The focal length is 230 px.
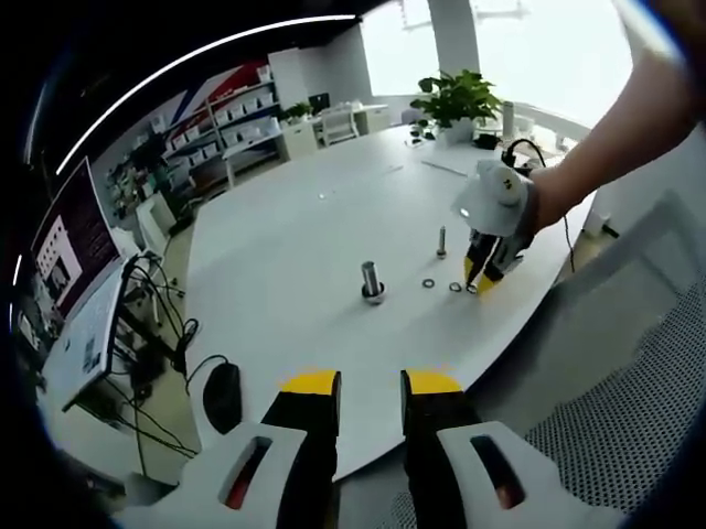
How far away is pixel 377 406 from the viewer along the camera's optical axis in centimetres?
24.1

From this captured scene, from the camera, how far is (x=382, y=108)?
296.9 cm

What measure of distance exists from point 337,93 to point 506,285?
5.99m

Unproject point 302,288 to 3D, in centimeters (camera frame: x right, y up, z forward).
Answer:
(-11.2, -3.6, 40.1)

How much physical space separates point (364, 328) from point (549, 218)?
282mm

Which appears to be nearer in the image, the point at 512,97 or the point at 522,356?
the point at 522,356

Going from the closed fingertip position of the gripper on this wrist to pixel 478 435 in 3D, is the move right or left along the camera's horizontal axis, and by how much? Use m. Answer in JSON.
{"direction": "right", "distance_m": 0.037}

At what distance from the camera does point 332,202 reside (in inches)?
24.47

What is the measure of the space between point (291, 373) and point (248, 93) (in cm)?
608.6

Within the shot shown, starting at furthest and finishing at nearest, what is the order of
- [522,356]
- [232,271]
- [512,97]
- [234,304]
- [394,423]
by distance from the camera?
[512,97] > [232,271] > [234,304] > [522,356] > [394,423]

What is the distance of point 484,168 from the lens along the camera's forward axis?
0.581 ft

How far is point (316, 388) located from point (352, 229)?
17.38 inches

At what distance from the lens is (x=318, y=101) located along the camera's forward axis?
3144mm

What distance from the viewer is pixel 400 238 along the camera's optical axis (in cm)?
45.5

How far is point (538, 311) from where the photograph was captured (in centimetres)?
28.6

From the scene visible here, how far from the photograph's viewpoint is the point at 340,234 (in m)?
0.50

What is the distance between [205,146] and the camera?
12.759 feet

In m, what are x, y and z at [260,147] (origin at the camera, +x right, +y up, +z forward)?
(-2.301, 2.628, 4.226)

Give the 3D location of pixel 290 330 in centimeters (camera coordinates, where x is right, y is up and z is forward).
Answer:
(-11.8, -9.7, 34.1)

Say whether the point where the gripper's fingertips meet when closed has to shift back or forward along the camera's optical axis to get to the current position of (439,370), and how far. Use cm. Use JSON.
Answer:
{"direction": "forward", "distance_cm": 13.6}

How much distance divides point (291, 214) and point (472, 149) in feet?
2.55

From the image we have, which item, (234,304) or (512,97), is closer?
(234,304)

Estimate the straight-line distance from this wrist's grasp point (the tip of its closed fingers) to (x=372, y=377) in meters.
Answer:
0.17

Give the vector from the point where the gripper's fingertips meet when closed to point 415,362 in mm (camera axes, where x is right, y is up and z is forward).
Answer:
(65, -69, 150)

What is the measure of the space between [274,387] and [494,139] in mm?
1150

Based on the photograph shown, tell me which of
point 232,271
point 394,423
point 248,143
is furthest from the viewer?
point 248,143

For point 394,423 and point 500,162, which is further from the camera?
point 394,423
